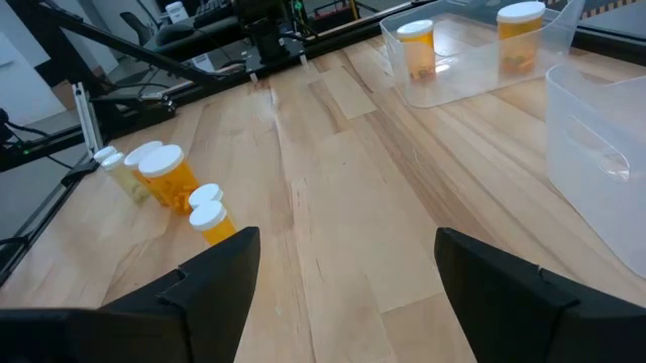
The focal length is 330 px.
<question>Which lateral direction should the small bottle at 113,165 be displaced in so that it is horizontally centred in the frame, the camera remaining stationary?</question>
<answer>Right.</answer>
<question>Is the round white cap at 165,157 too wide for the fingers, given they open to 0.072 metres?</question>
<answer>Nope.</answer>
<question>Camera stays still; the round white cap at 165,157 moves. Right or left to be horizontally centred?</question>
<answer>Right.</answer>
